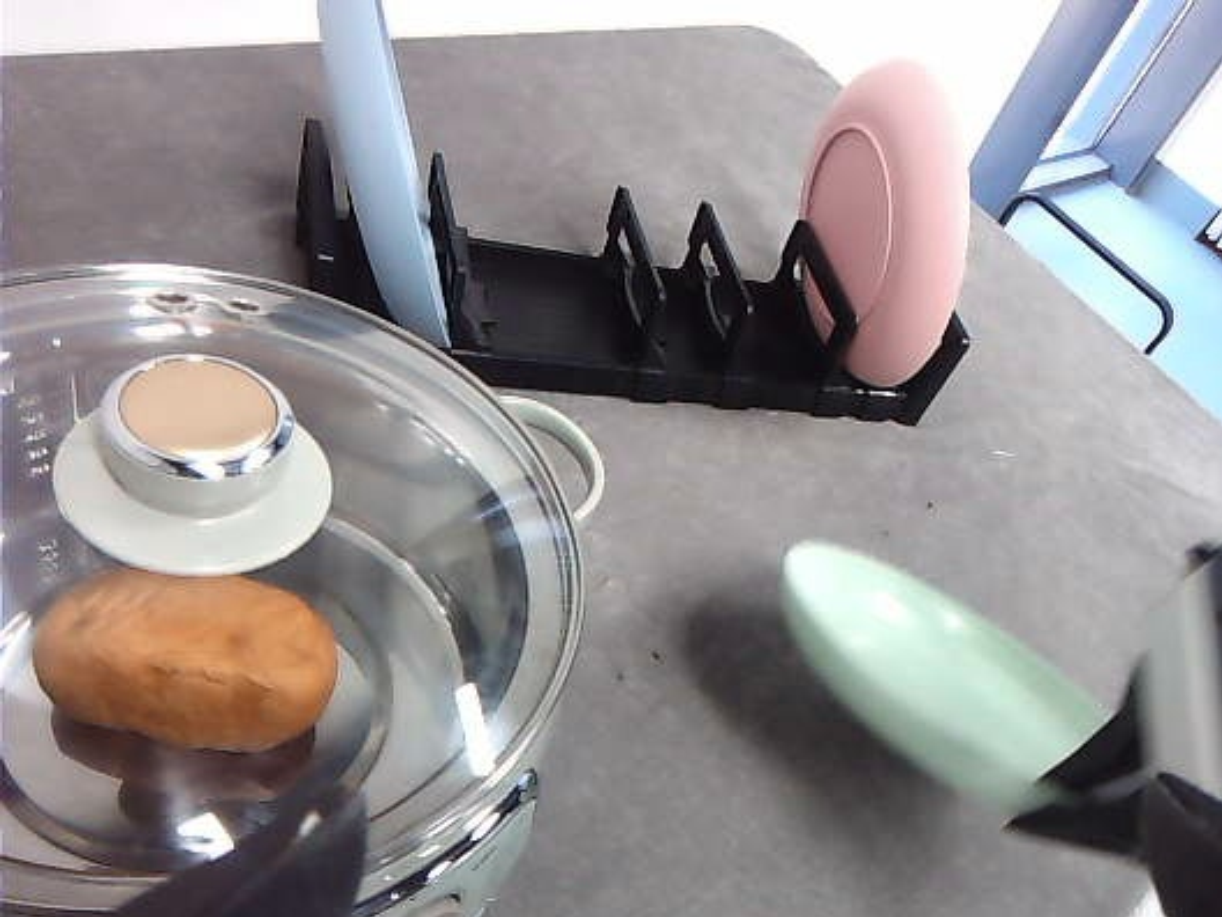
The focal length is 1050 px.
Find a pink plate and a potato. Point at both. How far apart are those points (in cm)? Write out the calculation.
Pink plate: pixel (892, 221), depth ≈ 62.2 cm
Potato: pixel (188, 661), depth ≈ 34.4 cm
Difference across the image ≈ 34.9 cm
Depth difference = 62.2 − 34.4 = 27.8 cm
Distance = √(difference across the image² + depth difference²) = √(34.9² + 27.8²) = 44.6 cm
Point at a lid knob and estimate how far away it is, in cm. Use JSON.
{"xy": [197, 443], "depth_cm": 28.6}
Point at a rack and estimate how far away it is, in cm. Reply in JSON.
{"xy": [628, 313], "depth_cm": 68.5}
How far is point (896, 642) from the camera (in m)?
0.518
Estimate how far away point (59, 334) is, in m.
0.364
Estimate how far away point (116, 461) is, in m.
0.283
